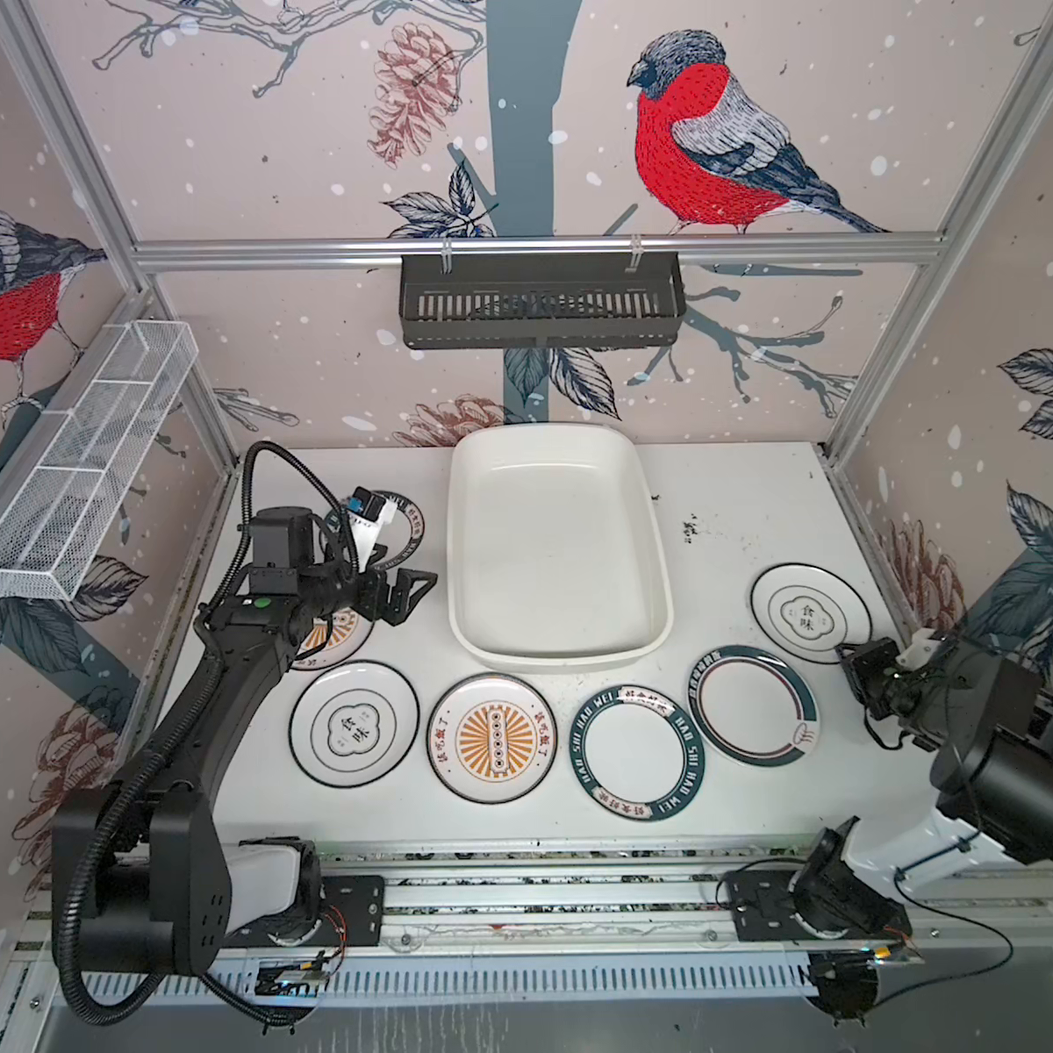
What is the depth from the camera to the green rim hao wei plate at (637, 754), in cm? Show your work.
Edges: (637, 684), (637, 823)
Actual size ~ 18.0 cm
Size in the image = 823 - 684 = 139 px
Focal length ~ 640 px
Distance = focal length * actual size / size in the image = 640 * 18.0 / 139 = 82.9 cm
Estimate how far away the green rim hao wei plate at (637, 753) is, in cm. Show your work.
Edges: (569, 753), (705, 753)
Actual size ~ 18.2 cm
Size in the image = 705 - 569 = 136 px
Distance = focal length * actual size / size in the image = 640 * 18.2 / 136 = 85.6 cm
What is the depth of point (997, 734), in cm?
47.5
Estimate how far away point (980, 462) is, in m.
0.88
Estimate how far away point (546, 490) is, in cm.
115.9
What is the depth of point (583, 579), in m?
1.03
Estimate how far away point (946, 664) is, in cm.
74.1
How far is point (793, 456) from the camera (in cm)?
122.2
